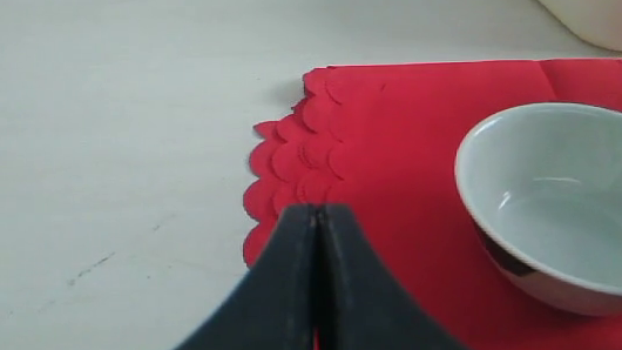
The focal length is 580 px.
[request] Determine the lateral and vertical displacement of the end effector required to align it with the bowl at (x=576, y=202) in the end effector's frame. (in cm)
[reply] Right by 15.0 centimetres, down by 10.5 centimetres
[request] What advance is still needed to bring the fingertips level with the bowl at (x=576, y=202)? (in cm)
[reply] About 19.2 centimetres
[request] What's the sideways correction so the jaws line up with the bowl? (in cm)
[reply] Right by 15.0 centimetres
